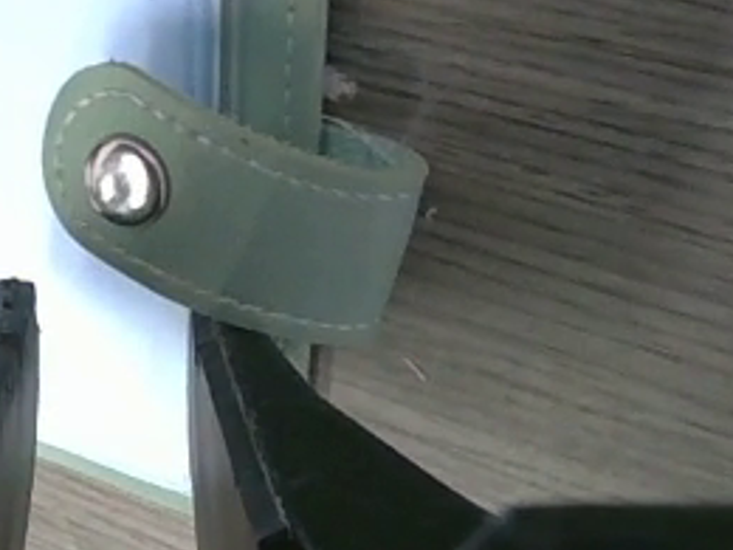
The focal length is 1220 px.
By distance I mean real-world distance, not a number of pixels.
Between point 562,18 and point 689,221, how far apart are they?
0.079 ft

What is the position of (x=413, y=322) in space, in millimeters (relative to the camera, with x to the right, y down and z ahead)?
(5, 5, 148)

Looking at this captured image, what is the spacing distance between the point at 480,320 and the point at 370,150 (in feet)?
0.08

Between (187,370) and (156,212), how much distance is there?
3.0 cm

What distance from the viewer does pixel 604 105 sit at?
0.13 m

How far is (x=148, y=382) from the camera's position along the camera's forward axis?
0.527 feet

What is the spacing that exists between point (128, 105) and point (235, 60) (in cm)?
1.3

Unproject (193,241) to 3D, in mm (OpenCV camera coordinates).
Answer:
(-19, -4, 128)

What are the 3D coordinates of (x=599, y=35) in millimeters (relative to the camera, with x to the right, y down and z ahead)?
(22, -23, 122)

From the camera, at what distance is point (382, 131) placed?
0.14 meters

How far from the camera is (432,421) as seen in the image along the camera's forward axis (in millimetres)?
154

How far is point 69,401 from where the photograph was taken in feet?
0.55

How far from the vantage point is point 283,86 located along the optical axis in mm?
131

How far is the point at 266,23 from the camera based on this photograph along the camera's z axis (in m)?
0.13

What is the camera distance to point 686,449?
0.14 meters

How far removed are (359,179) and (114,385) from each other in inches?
2.19

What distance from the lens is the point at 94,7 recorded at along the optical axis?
0.13m
